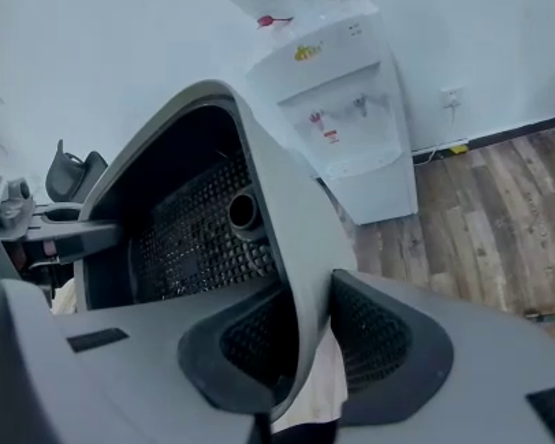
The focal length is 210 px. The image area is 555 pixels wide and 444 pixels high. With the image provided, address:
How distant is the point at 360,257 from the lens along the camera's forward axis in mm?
910

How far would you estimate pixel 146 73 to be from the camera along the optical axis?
685 millimetres

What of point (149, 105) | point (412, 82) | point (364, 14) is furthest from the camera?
point (149, 105)

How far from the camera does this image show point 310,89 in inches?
14.66

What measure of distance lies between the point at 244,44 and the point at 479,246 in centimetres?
117.5

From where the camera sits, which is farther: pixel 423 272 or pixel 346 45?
pixel 423 272

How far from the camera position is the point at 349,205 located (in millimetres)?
799

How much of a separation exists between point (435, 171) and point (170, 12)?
131.4 cm

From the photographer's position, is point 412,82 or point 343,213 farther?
point 343,213

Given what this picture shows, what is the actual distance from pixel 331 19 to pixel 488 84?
0.736m

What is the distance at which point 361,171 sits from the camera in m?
0.566

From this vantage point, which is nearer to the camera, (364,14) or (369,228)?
(364,14)

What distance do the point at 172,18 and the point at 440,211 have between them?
1313mm

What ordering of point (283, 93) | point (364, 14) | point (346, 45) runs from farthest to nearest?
point (283, 93) > point (346, 45) > point (364, 14)

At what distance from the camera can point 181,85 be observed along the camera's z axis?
72.5 cm

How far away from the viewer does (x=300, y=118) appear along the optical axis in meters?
0.454

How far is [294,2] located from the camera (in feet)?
0.841

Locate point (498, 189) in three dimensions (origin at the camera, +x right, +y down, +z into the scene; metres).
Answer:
(0.960, -0.084, 0.594)

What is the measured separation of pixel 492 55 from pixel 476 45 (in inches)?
3.49

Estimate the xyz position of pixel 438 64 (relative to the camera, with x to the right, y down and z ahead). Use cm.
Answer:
(53.3, -51.2, 42.7)

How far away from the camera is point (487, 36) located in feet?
0.875

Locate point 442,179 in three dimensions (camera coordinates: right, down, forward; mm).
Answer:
(783, -169, 781)

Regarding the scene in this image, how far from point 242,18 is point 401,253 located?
3.527 feet
